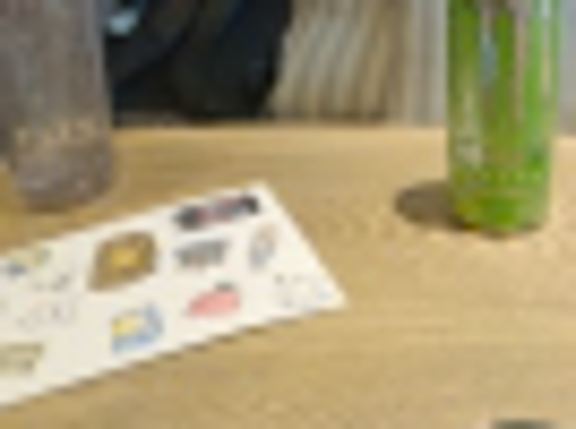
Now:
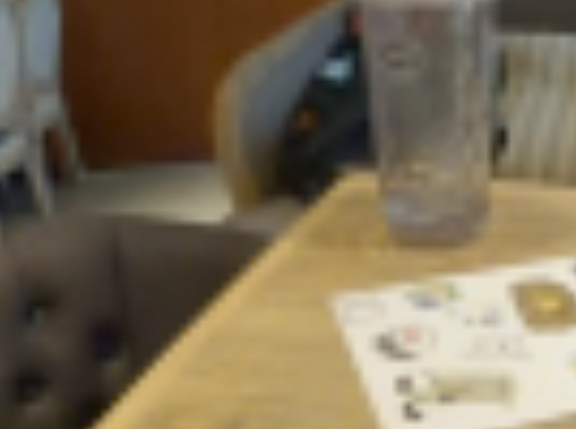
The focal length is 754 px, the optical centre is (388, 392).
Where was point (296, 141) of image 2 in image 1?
hidden
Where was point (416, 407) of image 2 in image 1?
out of view
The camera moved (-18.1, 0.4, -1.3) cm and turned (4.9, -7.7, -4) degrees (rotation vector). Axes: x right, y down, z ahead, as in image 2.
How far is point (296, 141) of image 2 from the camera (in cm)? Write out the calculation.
Same point in image 1: hidden, so can't triangulate
Estimated depth ≈ 124.2 cm
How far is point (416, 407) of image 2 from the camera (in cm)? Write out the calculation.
Same point in image 1: out of view, so can't triangulate
Estimated depth ≈ 36.2 cm
